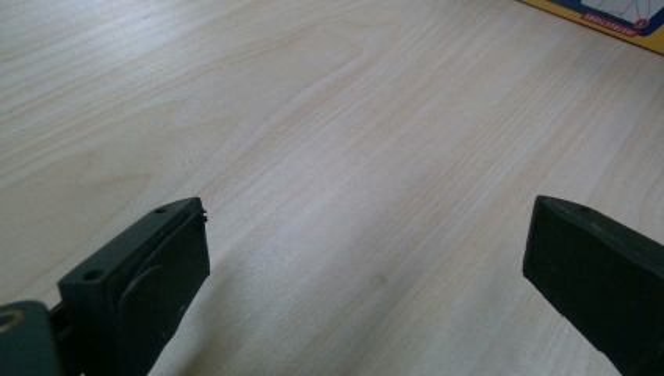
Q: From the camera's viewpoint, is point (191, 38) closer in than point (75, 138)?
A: No
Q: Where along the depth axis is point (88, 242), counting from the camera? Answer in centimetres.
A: ~11.6 centimeters
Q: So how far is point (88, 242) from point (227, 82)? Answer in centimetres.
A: ~8.4 centimeters
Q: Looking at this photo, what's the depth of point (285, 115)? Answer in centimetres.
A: ~14.8 centimeters
